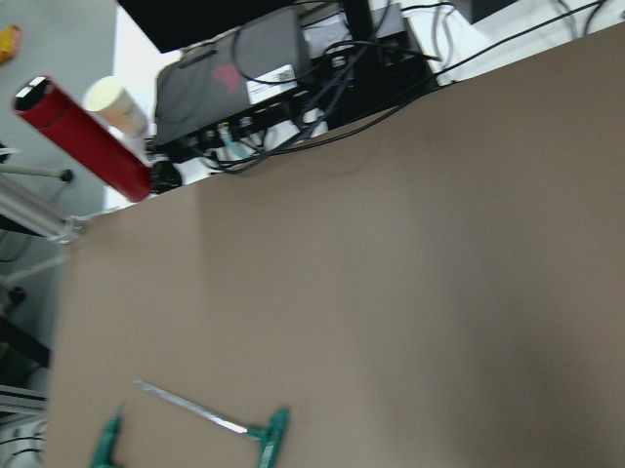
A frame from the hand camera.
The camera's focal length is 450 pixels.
Q1. Please identify which of point (250, 187) and point (415, 255) is nearest the camera.
[A] point (250, 187)
[B] point (415, 255)
A1. [B]

